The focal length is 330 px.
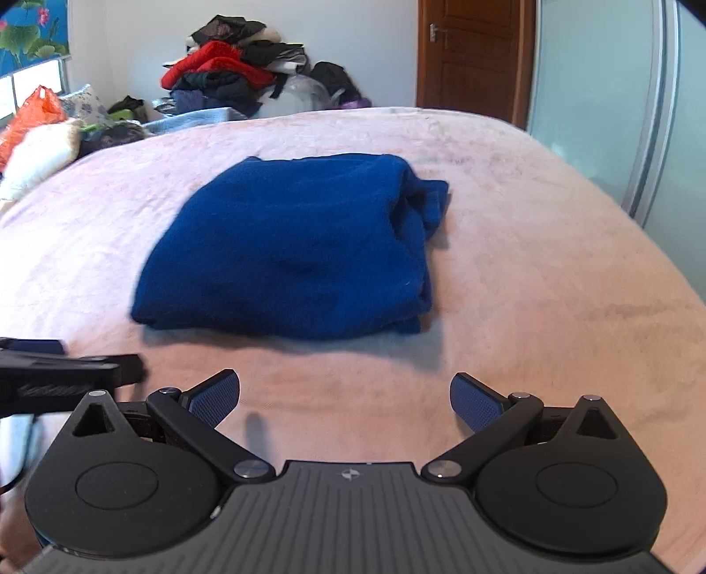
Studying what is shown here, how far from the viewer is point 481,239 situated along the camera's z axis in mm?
275

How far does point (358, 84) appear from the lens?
6.759ft

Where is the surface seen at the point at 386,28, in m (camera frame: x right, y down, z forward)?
(0.260, -1.904, 1.763)

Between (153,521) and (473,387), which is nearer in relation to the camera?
(153,521)

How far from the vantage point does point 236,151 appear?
514 millimetres

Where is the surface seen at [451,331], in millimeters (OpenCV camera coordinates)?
(63, 22, 197)

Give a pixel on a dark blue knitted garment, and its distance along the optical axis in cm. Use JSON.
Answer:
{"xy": [291, 251], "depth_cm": 20.9}

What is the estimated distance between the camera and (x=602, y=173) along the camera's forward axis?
707 millimetres

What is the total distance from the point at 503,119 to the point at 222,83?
2.018 meters

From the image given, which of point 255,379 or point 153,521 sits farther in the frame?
point 255,379

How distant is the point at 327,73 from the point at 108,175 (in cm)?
188.4

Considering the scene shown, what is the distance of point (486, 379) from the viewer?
16.9 cm

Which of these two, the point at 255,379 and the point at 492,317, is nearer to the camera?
the point at 255,379

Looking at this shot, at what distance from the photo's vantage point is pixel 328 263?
20.5cm

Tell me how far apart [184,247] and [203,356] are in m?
0.076

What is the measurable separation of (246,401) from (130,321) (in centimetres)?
12.5

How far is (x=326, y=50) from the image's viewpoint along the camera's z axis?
1.892 metres

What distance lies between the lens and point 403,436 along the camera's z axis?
14.8 centimetres
